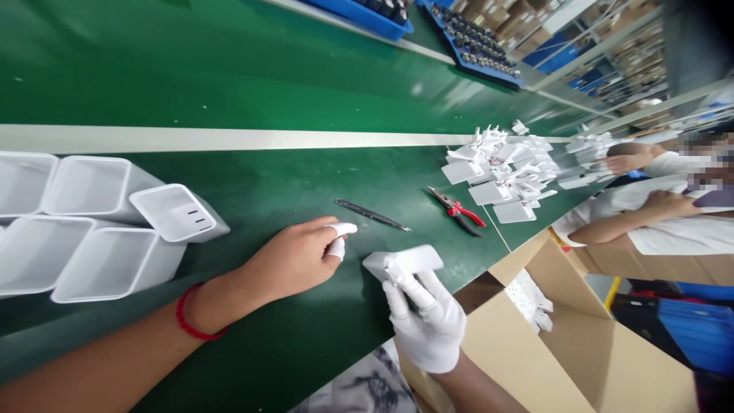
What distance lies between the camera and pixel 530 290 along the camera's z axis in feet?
2.661

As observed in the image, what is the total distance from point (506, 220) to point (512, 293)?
0.631m

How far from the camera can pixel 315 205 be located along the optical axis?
239 mm

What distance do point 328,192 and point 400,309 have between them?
20.3cm

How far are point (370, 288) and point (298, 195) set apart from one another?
0.187 metres

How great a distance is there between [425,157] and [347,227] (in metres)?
0.280

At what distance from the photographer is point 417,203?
0.319 meters

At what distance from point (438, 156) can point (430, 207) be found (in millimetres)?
175

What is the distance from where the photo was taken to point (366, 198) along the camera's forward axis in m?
0.275

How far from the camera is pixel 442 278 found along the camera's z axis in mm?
299

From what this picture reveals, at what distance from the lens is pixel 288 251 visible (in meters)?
0.152

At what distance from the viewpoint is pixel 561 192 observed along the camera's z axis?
680mm

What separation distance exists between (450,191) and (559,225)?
81.9cm

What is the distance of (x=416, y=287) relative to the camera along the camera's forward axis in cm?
18.3

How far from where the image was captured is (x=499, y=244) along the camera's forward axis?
0.375 m

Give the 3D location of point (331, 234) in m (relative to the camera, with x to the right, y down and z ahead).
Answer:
(-0.032, 0.039, 0.176)

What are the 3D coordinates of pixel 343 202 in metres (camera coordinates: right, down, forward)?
(-0.029, -0.005, 0.258)

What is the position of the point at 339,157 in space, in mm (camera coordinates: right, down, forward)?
(-39, -101, 288)
